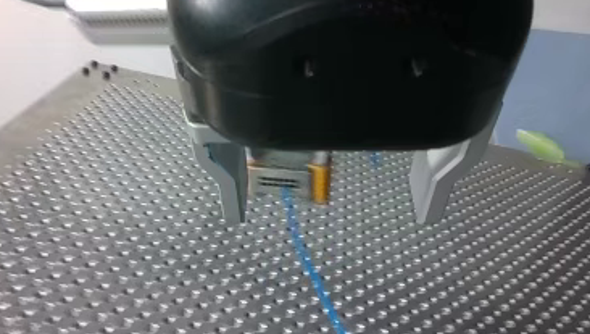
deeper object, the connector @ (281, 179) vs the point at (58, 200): point at (58, 200)
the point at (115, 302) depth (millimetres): 381
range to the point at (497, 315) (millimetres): 454
